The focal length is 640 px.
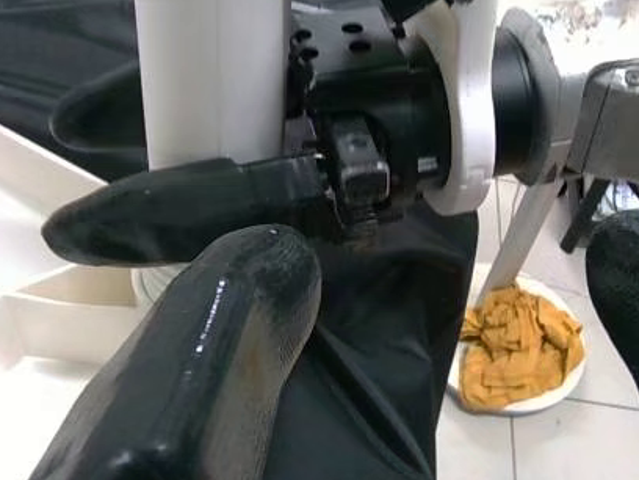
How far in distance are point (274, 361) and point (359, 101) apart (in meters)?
0.101

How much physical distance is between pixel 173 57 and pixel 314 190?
0.049 m

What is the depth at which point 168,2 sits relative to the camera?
0.148 m

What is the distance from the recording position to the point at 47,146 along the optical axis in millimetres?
284

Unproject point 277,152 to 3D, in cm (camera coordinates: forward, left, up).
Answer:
(18.0, 1.1, 2.5)

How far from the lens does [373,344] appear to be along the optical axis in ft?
0.756

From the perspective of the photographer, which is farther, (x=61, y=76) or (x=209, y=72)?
(x=61, y=76)

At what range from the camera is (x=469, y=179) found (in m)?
0.175

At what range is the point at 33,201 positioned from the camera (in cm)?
24.4

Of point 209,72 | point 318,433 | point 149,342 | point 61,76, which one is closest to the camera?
point 149,342

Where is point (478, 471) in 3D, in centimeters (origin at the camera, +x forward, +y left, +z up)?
(90.6, -23.3, -33.5)

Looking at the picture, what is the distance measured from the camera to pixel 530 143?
192mm

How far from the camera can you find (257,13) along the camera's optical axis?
0.491ft

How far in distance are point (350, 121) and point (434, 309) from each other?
10.5cm

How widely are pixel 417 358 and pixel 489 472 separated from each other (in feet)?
2.512

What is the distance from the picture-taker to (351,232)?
0.181 metres

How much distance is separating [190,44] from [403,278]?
135mm

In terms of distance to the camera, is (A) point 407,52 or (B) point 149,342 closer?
(B) point 149,342

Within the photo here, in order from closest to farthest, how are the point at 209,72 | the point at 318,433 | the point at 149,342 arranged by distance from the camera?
the point at 149,342 → the point at 209,72 → the point at 318,433

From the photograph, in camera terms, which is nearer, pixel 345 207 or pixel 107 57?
pixel 345 207

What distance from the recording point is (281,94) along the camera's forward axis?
6.73 inches

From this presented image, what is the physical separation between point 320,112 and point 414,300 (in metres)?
0.104

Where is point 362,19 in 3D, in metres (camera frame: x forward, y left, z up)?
(0.180, -0.013, 0.065)
